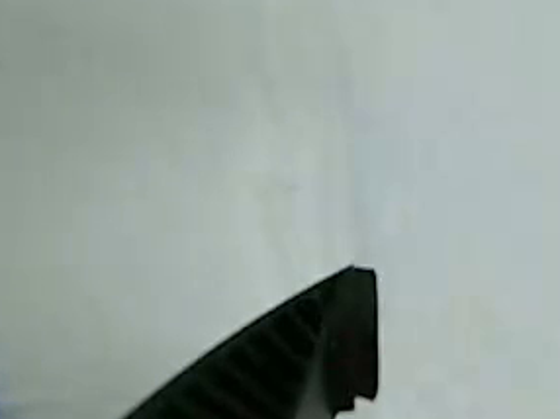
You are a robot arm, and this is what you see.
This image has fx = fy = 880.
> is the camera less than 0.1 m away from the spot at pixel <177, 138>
No.
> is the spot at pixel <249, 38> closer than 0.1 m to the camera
No.
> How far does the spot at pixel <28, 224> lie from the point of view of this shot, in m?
0.252 m.
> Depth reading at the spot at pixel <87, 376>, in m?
0.256 m.
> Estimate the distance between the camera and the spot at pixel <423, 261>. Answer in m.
0.227 m.
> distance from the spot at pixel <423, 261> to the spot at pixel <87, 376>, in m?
0.099 m.
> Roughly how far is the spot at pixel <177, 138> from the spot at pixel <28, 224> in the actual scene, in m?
0.048 m.
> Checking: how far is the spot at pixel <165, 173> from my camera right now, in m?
0.240 m.
